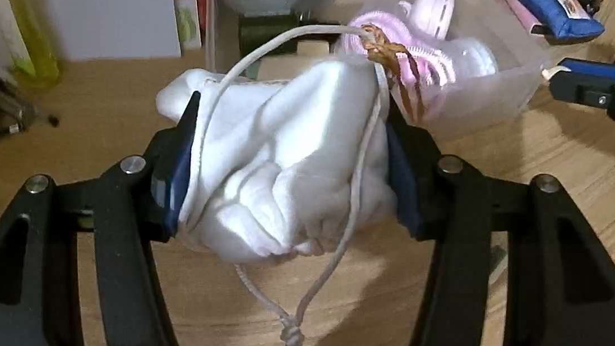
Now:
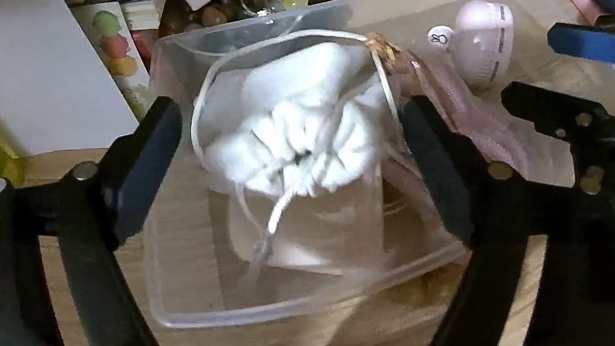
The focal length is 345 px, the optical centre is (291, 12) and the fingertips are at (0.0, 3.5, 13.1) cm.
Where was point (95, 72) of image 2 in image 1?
out of view
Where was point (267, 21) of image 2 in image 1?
out of view
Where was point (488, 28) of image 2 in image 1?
[435, 5]
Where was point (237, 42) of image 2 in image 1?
out of view
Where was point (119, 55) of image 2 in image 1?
out of view
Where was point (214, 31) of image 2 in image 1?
out of view
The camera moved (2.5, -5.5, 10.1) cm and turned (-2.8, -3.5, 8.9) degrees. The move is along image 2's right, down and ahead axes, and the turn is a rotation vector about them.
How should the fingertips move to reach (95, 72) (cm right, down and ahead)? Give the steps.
Same point in image 1: out of view, so can't triangulate
Estimated depth ≈ 18.5 cm
Right of the camera ≈ -12.0 cm
Down from the camera ≈ 3.7 cm
Offset = (right, down, depth) − fingertips = (-12.0, 3.7, 18.5) − (0.0, 3.5, 13.1) = (-12.0, 0.2, 5.4) cm
If I closed now, would that point be between the fingertips? no
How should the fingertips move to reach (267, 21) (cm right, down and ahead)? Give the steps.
Same point in image 1: out of view, so can't triangulate
Estimated depth ≈ 21.1 cm
Right of the camera = (x − centre x) × depth / focal length = (267 − 291) × 21.1 / 345 = -1.5 cm
Down from the camera = (y − centre y) × depth / focal length = (21 − 12) × 21.1 / 345 = 0.6 cm
Offset = (right, down, depth) − fingertips = (-1.5, 0.6, 21.1) − (0.0, 3.5, 13.1) = (-1.5, -2.9, 8.0) cm
If I closed now, would that point be between the fingertips? no
